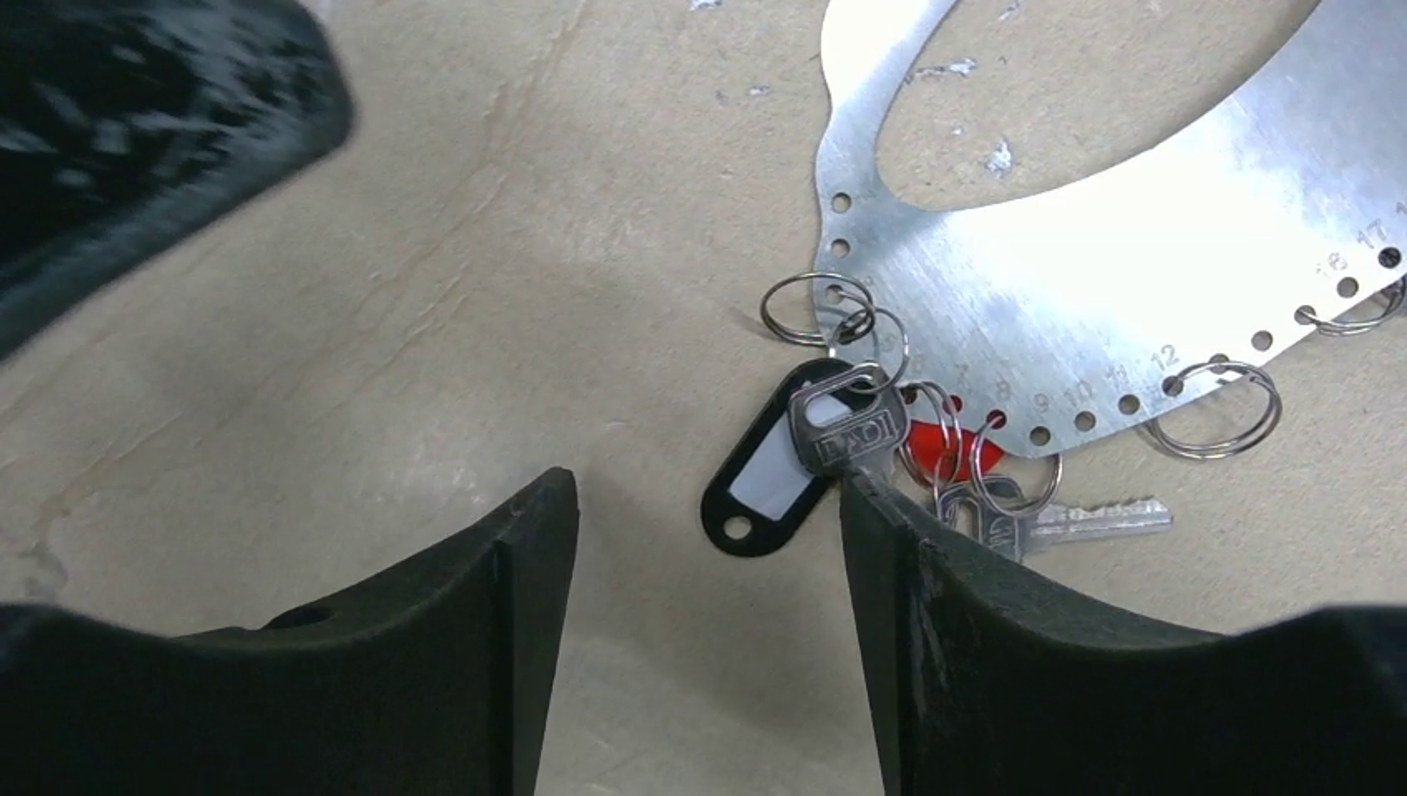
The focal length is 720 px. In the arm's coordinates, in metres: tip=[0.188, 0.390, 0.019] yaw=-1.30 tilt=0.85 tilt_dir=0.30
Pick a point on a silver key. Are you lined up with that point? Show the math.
Silver key: at (851, 443)
Spot straight below the gripper: (711, 477)
Gap right in the image ≈ 0.030 m
Gap up in the image ≈ 0.008 m
Image right, in the arm's axes = (cos(yaw), sin(yaw)) = (cos(-1.30), sin(-1.30)) = (0.267, -0.964)
Image up, in the arm's axes = (-sin(yaw), cos(yaw)) = (0.964, 0.267)
Move = gap right × image right + gap up × image up = 0.030 × (0.267, -0.964) + 0.008 × (0.964, 0.267) = (0.016, -0.027) m
Goal = tip + move = (0.188, 0.390) + (0.016, -0.027) = (0.204, 0.363) m
Length of the move = √(0.016² + (-0.027)²) = 0.031 m
Lined up (within 0.02 m)? 0.031 ≥ 0.02, so no
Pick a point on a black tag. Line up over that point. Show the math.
Black tag: at (764, 526)
Spot straight below the gripper: (711, 477)
Gap right in the image ≈ 0.012 m
Gap up in the image ≈ -0.010 m
Image right, in the arm's axes = (cos(yaw), sin(yaw)) = (cos(-1.30), sin(-1.30)) = (0.267, -0.964)
Image up, in the arm's axes = (-sin(yaw), cos(yaw)) = (0.964, 0.267)
Move = gap right × image right + gap up × image up = 0.012 × (0.267, -0.964) + (-0.010) × (0.964, 0.267) = (-0.006, -0.014) m
Goal = tip + move = (0.188, 0.390) + (-0.006, -0.014) = (0.182, 0.376) m
Length of the move = √((-0.006)² + (-0.014)²) = 0.015 m
Lined up before the move (within 0.02 m)? 0.015 < 0.02, so yes
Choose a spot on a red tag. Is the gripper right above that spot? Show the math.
Red tag: at (925, 435)
Spot straight below the gripper: (711, 477)
Gap right in the image ≈ 0.046 m
Gap up in the image ≈ 0.010 m
Image right, in the arm's axes = (cos(yaw), sin(yaw)) = (cos(-1.30), sin(-1.30)) = (0.267, -0.964)
Image up, in the arm's axes = (-sin(yaw), cos(yaw)) = (0.964, 0.267)
Move = gap right × image right + gap up × image up = 0.046 × (0.267, -0.964) + 0.010 × (0.964, 0.267) = (0.022, -0.042) m
Goal = tip + move = (0.188, 0.390) + (0.022, -0.042) = (0.210, 0.348) m
Length of the move = √(0.022² + (-0.042)²) = 0.047 m
Lined up (within 0.02 m)? 0.047 ≥ 0.02, so no
